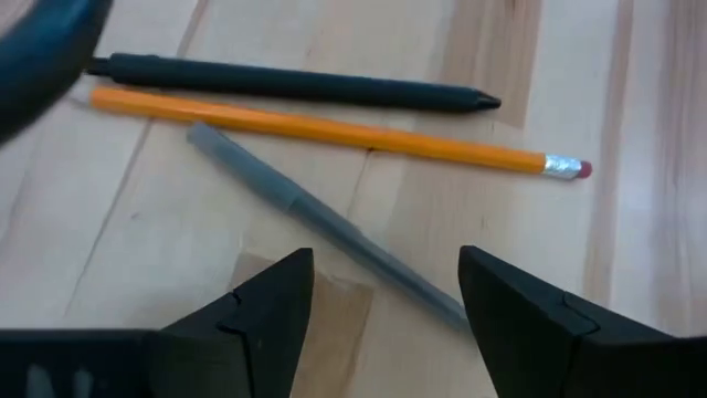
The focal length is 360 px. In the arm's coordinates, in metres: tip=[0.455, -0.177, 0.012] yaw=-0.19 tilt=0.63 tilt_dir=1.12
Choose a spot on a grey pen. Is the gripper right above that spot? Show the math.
Grey pen: at (326, 227)
Where the gripper would land: (379, 268)
Error right in the picture ≈ -0.018 m
Error up in the picture ≈ 0.014 m
Picture right, in the arm's axes = (cos(yaw), sin(yaw)) = (cos(-0.19), sin(-0.19)) = (0.982, -0.189)
Picture up, in the arm's axes = (-sin(yaw), cos(yaw)) = (0.189, 0.982)
Move = error right × picture right + error up × picture up = -0.018 × (0.982, -0.189) + 0.014 × (0.189, 0.982) = (-0.015, 0.017) m
Goal = tip + move = (0.455, -0.177) + (-0.015, 0.017) = (0.440, -0.160) m
Length of the move = √((-0.015)² + 0.017²) = 0.023 m
Lined up (within 0.02 m)? 0.023 ≥ 0.02, so no
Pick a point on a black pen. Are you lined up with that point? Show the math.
Black pen: at (293, 80)
Where the gripper would land: (379, 268)
Error right in the picture ≈ -0.032 m
Error up in the picture ≈ 0.063 m
Picture right, in the arm's axes = (cos(yaw), sin(yaw)) = (cos(-0.19), sin(-0.19)) = (0.982, -0.189)
Picture up, in the arm's axes = (-sin(yaw), cos(yaw)) = (0.189, 0.982)
Move = error right × picture right + error up × picture up = -0.032 × (0.982, -0.189) + 0.063 × (0.189, 0.982) = (-0.020, 0.068) m
Goal = tip + move = (0.455, -0.177) + (-0.020, 0.068) = (0.435, -0.109) m
Length of the move = √((-0.020)² + 0.068²) = 0.071 m
Lined up (within 0.02 m)? 0.071 ≥ 0.02, so no
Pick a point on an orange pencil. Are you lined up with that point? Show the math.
Orange pencil: at (331, 133)
Where the gripper would land: (379, 268)
Error right in the picture ≈ -0.017 m
Error up in the picture ≈ 0.046 m
Picture right, in the arm's axes = (cos(yaw), sin(yaw)) = (cos(-0.19), sin(-0.19)) = (0.982, -0.189)
Picture up, in the arm's axes = (-sin(yaw), cos(yaw)) = (0.189, 0.982)
Move = error right × picture right + error up × picture up = -0.017 × (0.982, -0.189) + 0.046 × (0.189, 0.982) = (-0.008, 0.048) m
Goal = tip + move = (0.455, -0.177) + (-0.008, 0.048) = (0.447, -0.129) m
Length of the move = √((-0.008)² + 0.048²) = 0.049 m
Lined up (within 0.02 m)? 0.049 ≥ 0.02, so no
